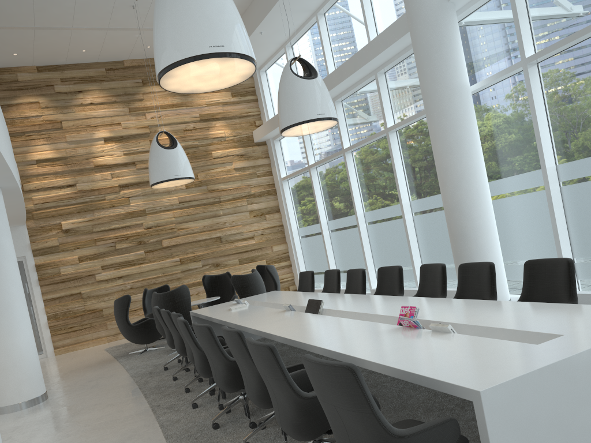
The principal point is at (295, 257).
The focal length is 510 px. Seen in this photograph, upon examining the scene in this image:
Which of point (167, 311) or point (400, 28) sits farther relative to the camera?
point (400, 28)

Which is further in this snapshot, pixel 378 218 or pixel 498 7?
pixel 378 218

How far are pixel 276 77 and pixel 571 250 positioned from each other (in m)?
8.91

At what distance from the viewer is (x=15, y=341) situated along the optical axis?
23.0 feet

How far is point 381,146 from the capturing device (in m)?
9.94

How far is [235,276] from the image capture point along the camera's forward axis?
910 cm

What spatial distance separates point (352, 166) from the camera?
35.7 feet

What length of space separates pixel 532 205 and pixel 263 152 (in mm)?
8191

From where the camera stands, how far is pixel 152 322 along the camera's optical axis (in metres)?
9.42

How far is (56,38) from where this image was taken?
1084cm

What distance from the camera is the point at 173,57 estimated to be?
4.10 meters

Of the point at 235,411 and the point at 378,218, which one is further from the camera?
the point at 378,218

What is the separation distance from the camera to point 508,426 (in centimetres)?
226

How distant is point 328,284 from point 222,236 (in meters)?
6.02

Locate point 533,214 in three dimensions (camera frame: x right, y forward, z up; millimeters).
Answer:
(3276, 7043, 579)

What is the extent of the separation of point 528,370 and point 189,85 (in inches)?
145

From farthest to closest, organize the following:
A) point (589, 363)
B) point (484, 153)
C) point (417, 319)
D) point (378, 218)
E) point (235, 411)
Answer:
point (378, 218) → point (484, 153) → point (235, 411) → point (417, 319) → point (589, 363)

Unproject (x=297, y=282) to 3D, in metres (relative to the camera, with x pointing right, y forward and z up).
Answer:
(0.05, 13.84, -0.69)

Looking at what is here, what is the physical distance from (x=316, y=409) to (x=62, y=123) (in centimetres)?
1143

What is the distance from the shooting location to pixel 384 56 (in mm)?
8748

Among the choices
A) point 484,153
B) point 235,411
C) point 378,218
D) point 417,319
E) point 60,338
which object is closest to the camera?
point 417,319

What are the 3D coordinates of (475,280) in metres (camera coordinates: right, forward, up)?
(1.74, 4.93, -0.23)

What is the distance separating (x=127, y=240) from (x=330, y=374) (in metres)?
11.1
